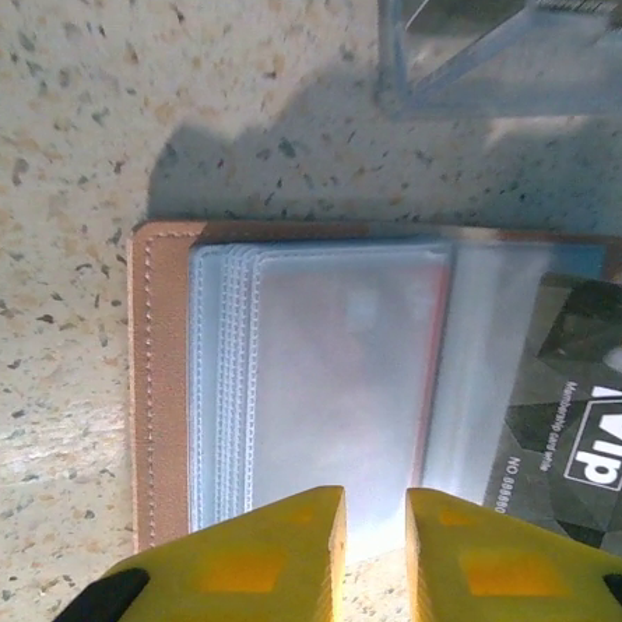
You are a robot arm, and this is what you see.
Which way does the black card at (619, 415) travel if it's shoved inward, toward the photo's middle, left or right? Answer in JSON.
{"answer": "left"}
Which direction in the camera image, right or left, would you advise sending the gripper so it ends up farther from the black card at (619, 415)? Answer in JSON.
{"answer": "left"}
